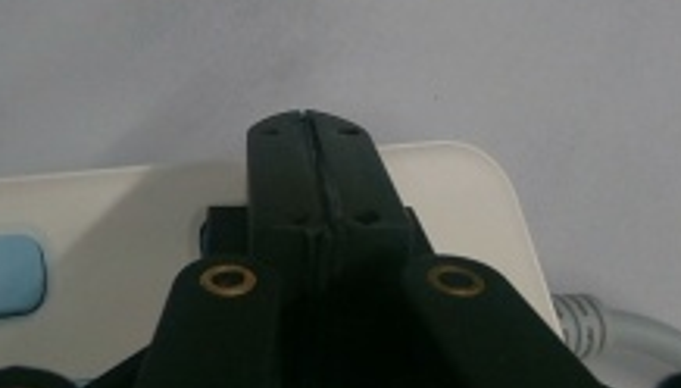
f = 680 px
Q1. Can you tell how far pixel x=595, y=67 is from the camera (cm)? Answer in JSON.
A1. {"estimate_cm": 18.9}

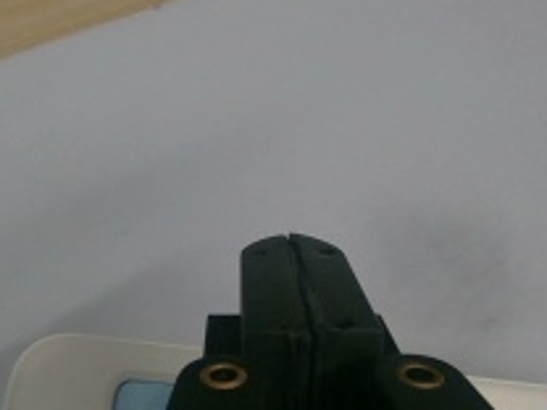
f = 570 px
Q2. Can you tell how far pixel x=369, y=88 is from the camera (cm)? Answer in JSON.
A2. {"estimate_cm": 24.7}

